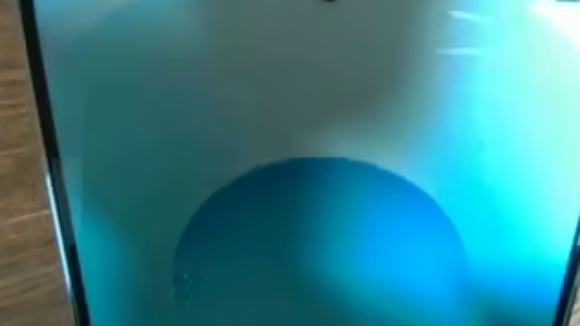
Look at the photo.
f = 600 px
Q1. Does the gap between the lens and point column 553, row 178 exceed 10 centimetres?
A1. no

Q2. Does the gap between the lens and point column 440, row 306 exceed 6 centimetres?
A2. yes

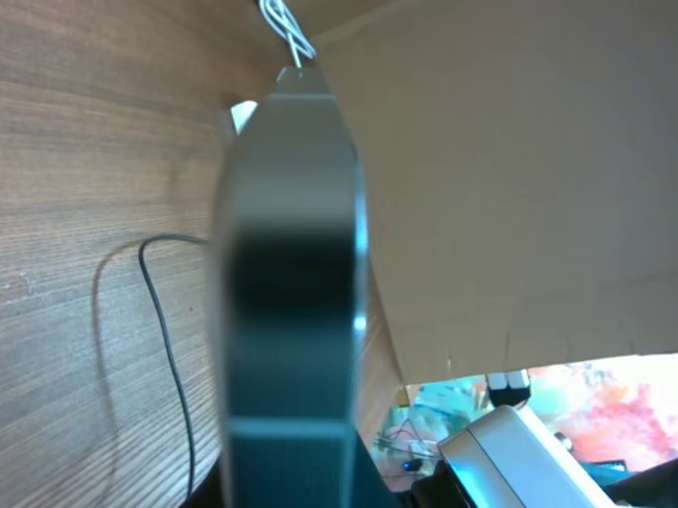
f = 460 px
Q3. Does the gap between the lens and point column 663, row 354 exceed 40 centimetres?
A3. yes

Q4. Does the gap between the lens and point column 199, row 459 exceed 5.5 centimetres?
A4. yes

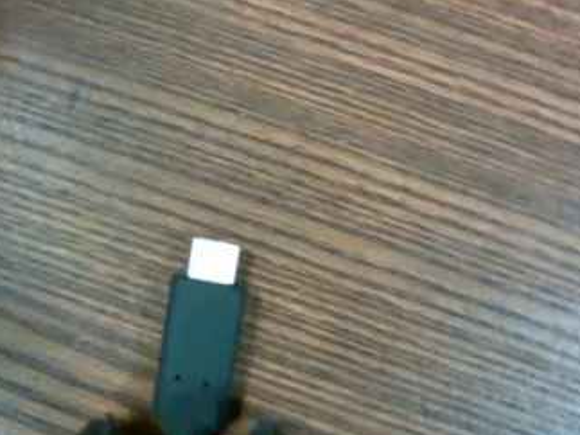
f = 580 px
Q5. Does the gap between the lens and point column 42, row 426 exceed 20 centimetres?
A5. no

Q6. Does the gap between the lens and point column 221, row 407 exceed 20 centimetres?
A6. no

